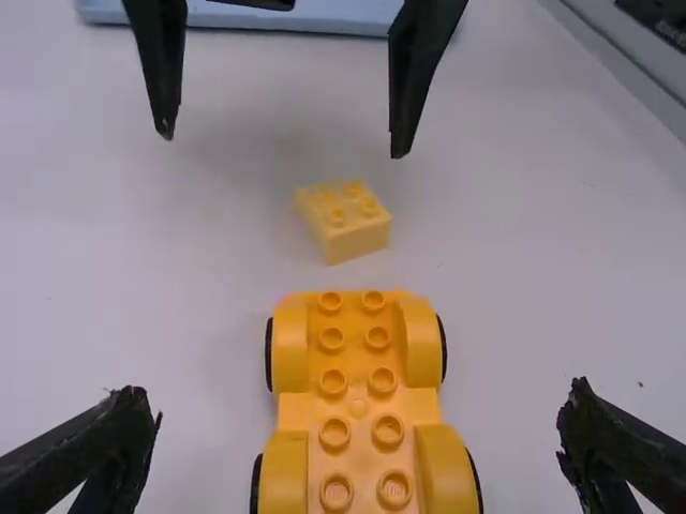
Estimate the distance from the camera to the spot at pixel (179, 357).
Answer: 0.163 m
If I'm looking through this camera, how far away is the spot at pixel (113, 478)?
Answer: 0.082 m
the depth at the spot at pixel (219, 266)?
Answer: 0.196 m
Depth check: which is nearer the camera, the spot at pixel (14, 313) or the spot at pixel (553, 175)?
Answer: The spot at pixel (14, 313)
How far is the spot at pixel (97, 162) from where the picture was taken?
Answer: 0.248 m
From where this photo was taken, how far away is the spot at pixel (569, 51)?
Answer: 0.386 m
